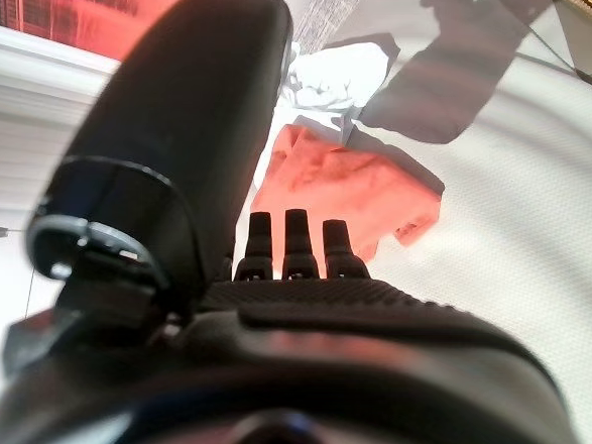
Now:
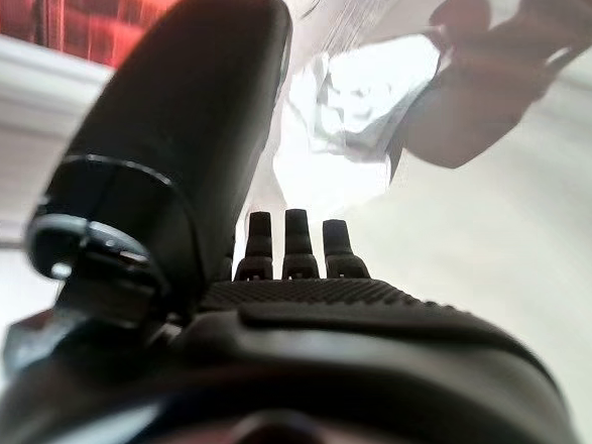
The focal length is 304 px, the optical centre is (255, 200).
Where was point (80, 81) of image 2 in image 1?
[41, 60]
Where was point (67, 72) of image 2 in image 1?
[27, 51]
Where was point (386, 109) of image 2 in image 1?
[341, 111]
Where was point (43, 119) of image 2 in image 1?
[3, 102]
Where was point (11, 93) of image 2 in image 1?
out of view
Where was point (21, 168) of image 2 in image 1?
out of view
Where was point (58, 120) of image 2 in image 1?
[20, 103]
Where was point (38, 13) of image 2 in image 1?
out of view
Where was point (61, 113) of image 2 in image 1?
[22, 95]
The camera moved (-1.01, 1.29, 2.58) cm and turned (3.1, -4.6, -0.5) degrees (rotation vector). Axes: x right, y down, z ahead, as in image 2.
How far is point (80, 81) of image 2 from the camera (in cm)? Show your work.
Match in image 1: (41, 60)
Lens distortion: small
Without the rotation = (41, 60) rotated by (-3.1, 4.6, 0.5) degrees = (81, 84)
Parallax in y = 84 - 81 = 3 px, too small to triangulate
Depth ≈ 157.5 cm
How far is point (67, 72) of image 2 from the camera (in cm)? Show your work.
Match in image 1: (27, 51)
Lens distortion: small
Without the rotation = (27, 51) rotated by (-3.1, 4.6, 0.5) degrees = (69, 76)
Parallax in y = 76 - 72 = 4 px, too small to triangulate
Depth ≈ 151.9 cm
